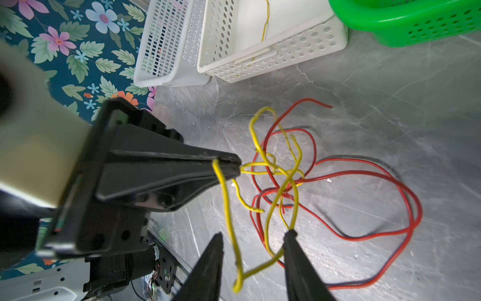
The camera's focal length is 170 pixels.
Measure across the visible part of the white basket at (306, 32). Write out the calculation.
Actual span ~ 25.2 cm
Opposite edges: (201, 41), (347, 41)
Span in the image = 347 - 201 = 146 px
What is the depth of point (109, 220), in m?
0.10
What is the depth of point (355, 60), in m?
0.23
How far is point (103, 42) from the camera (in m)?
0.59
